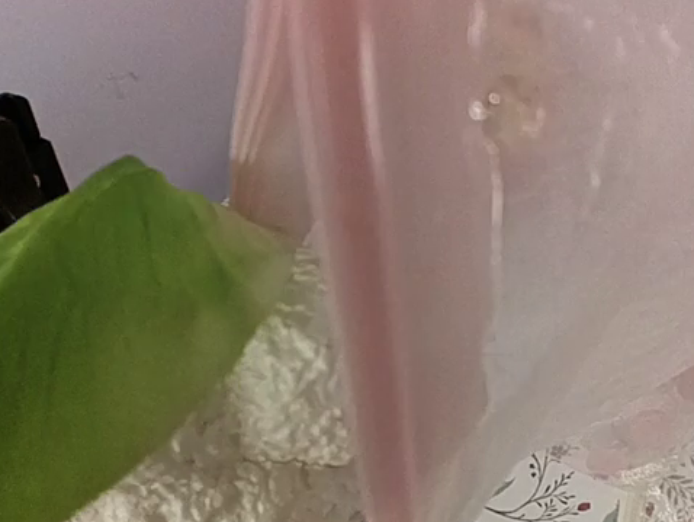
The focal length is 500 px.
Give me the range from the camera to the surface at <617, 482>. It's 29.0 cm away.
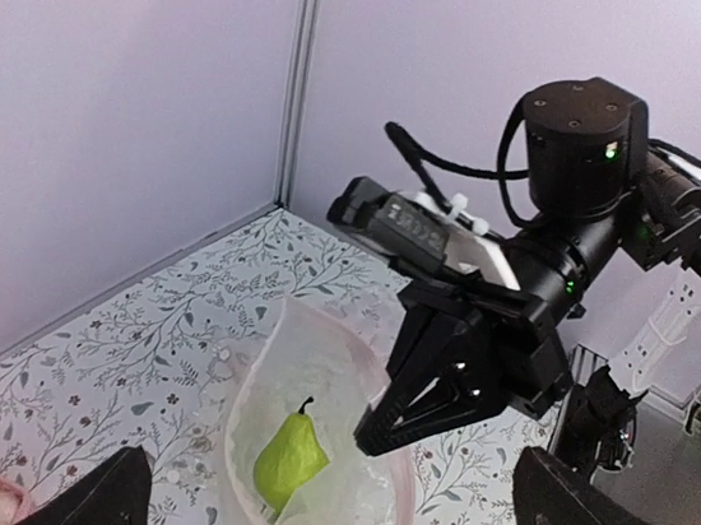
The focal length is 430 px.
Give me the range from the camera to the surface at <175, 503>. It's 42.4 cm away.
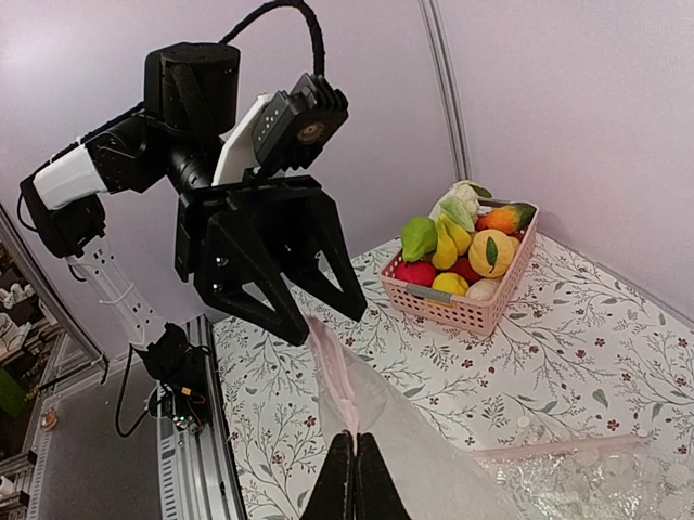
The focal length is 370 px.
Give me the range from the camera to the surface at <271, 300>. It's 18.8 cm away.
